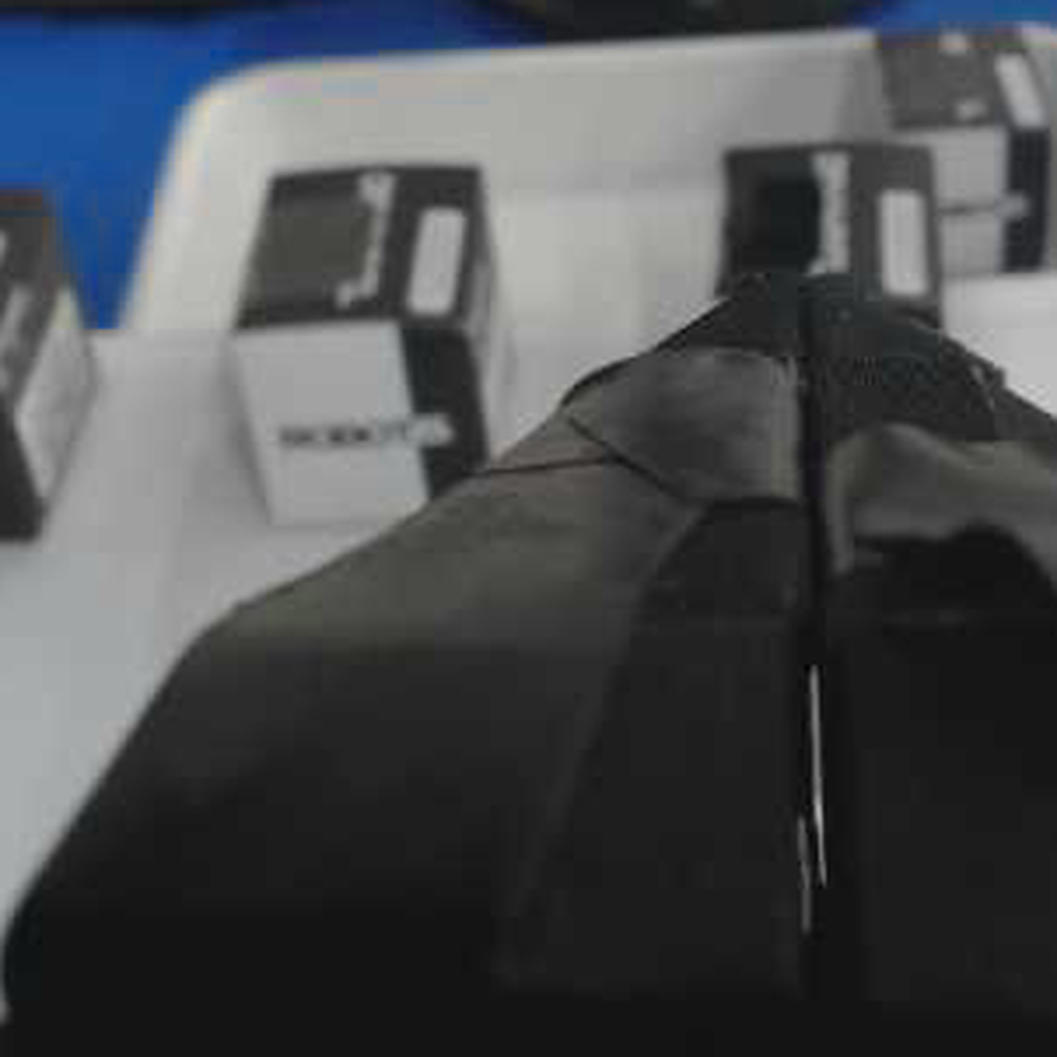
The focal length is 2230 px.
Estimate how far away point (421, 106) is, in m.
0.690
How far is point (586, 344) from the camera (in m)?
0.519
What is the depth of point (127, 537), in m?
0.472
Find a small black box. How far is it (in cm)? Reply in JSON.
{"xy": [848, 211], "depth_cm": 46.3}
